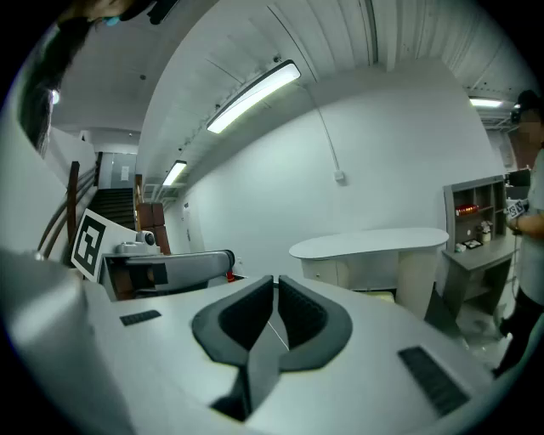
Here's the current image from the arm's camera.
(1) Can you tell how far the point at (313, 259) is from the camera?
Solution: Around 804 mm
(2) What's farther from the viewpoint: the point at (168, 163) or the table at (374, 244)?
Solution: The point at (168, 163)
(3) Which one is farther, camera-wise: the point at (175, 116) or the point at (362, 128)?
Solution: The point at (175, 116)
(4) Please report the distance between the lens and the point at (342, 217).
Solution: Around 1199 mm
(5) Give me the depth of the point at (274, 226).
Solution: Around 1654 mm
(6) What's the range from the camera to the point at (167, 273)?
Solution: Around 93 mm
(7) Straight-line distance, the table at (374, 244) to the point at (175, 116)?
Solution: Around 2670 mm
